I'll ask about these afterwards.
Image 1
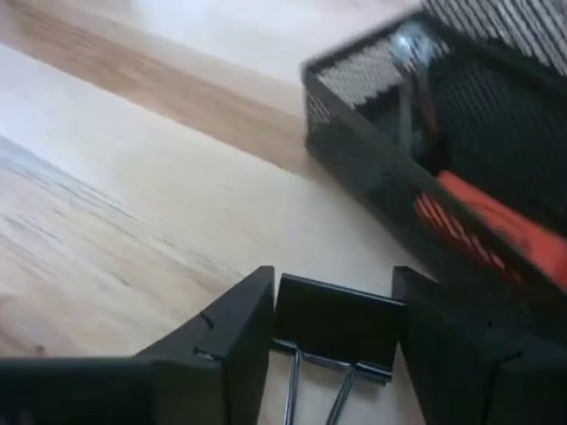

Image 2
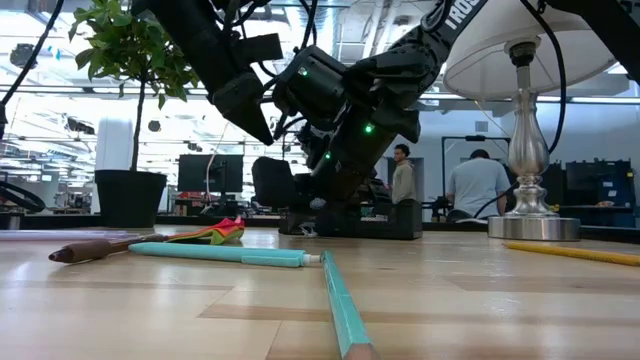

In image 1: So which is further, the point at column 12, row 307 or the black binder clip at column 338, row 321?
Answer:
The point at column 12, row 307, it's more distant.
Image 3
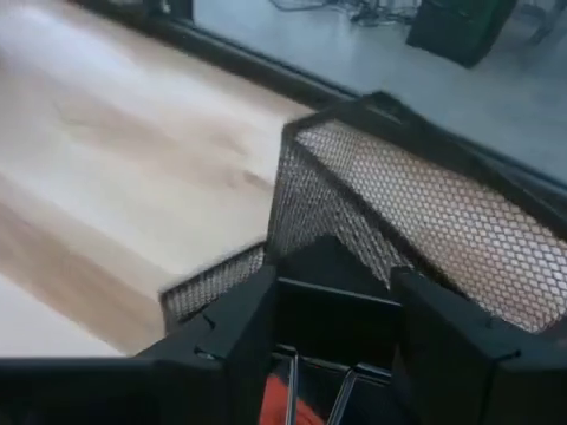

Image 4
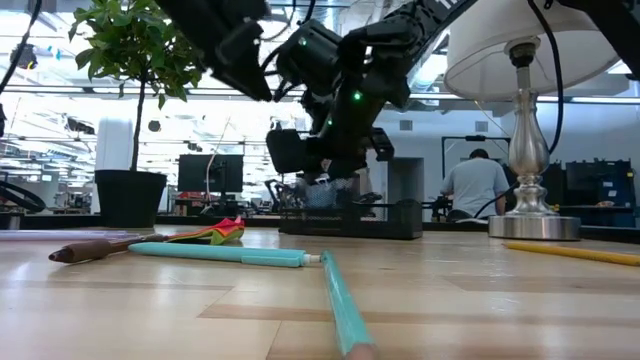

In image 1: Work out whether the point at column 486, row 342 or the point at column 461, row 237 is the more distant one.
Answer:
the point at column 461, row 237
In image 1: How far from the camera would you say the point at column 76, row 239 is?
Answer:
About 14.3 cm.
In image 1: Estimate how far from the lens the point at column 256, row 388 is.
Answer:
About 8.1 cm.
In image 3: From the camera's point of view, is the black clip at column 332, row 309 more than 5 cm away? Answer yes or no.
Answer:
Yes
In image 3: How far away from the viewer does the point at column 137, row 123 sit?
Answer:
27.3 cm or so.
